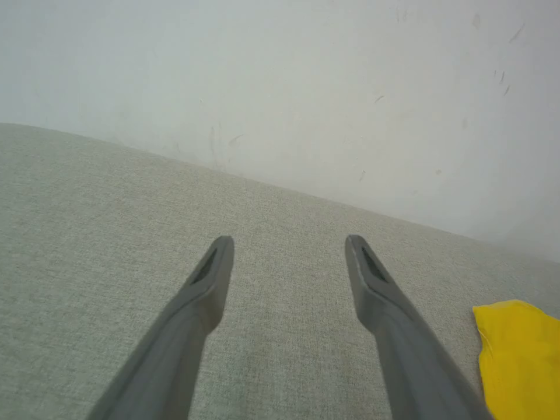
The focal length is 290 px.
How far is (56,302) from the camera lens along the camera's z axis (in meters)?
0.170

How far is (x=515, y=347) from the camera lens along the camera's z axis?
0.655ft

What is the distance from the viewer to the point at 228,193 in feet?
1.056

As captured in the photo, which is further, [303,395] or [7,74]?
[7,74]

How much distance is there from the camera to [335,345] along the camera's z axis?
18.5 centimetres

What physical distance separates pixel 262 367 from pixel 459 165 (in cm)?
47.9

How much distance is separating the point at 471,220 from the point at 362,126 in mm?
301

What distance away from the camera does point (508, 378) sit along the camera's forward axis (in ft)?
0.595

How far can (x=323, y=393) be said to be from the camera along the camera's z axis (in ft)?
0.523

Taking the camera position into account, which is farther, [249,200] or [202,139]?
[202,139]

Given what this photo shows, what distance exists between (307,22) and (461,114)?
274 mm

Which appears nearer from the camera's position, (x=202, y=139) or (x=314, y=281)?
(x=314, y=281)

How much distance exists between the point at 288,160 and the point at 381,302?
1.444ft

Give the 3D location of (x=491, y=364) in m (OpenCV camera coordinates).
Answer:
(0.148, 0.109, 0.192)

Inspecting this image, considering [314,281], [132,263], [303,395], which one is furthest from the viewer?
[314,281]

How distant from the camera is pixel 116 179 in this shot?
290 millimetres

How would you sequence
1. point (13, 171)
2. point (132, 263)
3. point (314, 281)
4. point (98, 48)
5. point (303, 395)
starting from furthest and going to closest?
point (98, 48) > point (13, 171) > point (314, 281) > point (132, 263) > point (303, 395)

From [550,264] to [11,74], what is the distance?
0.887 metres

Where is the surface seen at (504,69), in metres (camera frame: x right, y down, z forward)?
(0.328, -0.206, 0.387)

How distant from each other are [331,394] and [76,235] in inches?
7.94

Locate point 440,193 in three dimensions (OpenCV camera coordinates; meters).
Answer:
(0.295, -0.029, 0.512)

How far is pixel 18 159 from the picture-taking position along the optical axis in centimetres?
28.4

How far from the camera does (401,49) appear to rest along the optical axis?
38.7 cm
